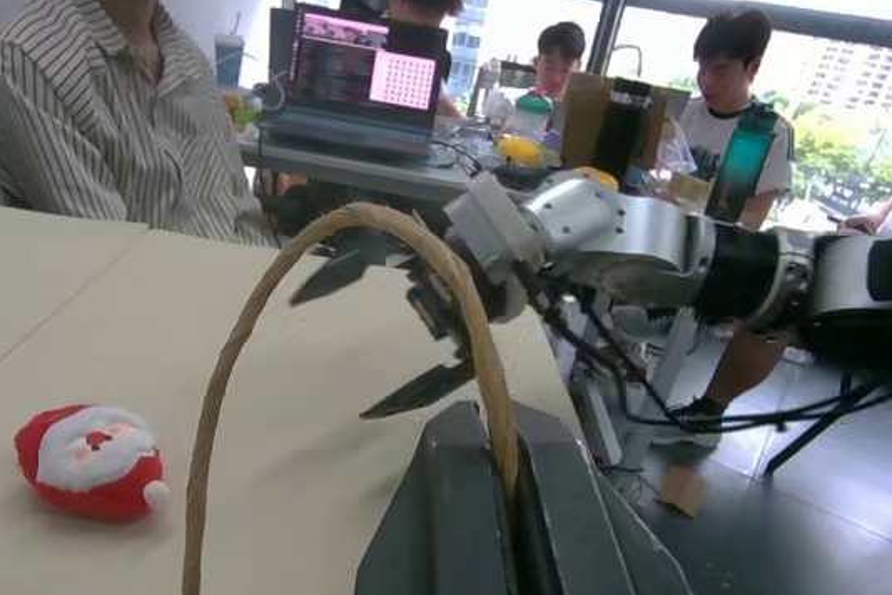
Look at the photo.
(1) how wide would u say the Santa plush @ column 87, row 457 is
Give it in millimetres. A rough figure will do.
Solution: 63 millimetres
